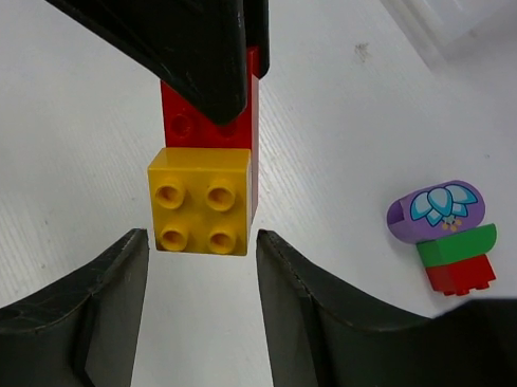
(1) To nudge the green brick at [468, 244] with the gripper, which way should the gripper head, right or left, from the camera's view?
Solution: right
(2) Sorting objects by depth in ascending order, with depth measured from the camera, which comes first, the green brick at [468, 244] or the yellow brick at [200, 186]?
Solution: the yellow brick
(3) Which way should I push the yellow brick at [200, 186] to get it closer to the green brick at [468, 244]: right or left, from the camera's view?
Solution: right
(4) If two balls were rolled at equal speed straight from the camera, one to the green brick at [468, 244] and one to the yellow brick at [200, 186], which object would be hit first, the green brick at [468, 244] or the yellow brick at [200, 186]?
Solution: the yellow brick
